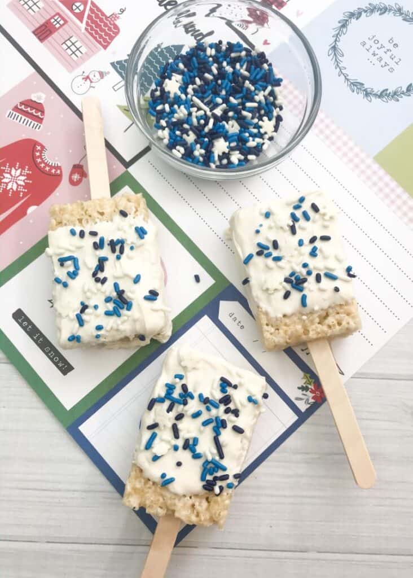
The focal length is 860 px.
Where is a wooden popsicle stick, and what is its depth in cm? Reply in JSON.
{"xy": [342, 413], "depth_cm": 37.2}
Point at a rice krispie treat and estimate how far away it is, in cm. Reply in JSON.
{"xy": [194, 437], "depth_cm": 36.2}
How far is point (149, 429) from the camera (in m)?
0.363
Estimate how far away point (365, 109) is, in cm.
40.1
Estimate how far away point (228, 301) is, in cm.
39.1
